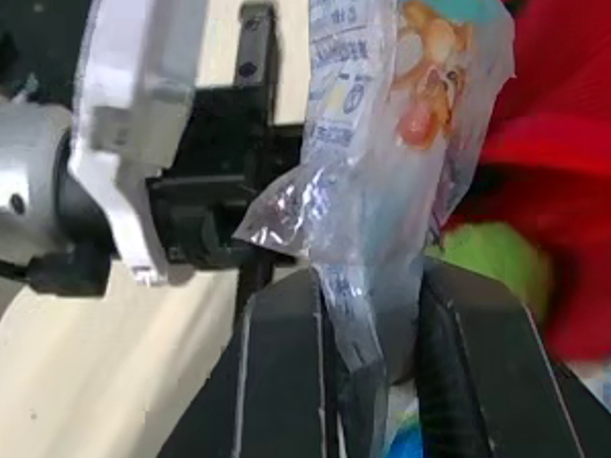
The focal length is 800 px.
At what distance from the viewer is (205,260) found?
0.24 metres

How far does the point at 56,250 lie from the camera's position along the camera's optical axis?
0.832ft

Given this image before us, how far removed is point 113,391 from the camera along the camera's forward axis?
0.42 meters

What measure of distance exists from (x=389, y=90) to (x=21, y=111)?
20.1 centimetres

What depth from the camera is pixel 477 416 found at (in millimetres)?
66

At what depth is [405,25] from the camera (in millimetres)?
90

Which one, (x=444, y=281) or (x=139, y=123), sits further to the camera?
(x=139, y=123)

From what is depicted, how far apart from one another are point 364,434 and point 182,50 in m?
0.13

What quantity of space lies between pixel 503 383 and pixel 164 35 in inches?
5.63

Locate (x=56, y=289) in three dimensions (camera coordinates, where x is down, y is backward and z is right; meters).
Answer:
(0.020, -0.255, -0.081)

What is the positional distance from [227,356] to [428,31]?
0.142 feet

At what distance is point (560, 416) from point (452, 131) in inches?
1.42

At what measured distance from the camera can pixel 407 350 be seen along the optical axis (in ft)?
0.28

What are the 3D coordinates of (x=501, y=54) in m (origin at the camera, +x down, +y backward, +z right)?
(-0.023, -0.107, 0.026)

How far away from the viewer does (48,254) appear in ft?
0.83

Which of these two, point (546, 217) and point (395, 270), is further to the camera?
point (546, 217)

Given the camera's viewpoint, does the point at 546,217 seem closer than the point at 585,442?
No

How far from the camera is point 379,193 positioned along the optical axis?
3.35 inches

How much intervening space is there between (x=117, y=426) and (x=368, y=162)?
13.54 inches

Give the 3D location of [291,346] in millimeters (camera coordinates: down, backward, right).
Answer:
(11, -74, -1)

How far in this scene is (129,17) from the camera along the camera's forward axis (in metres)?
0.18
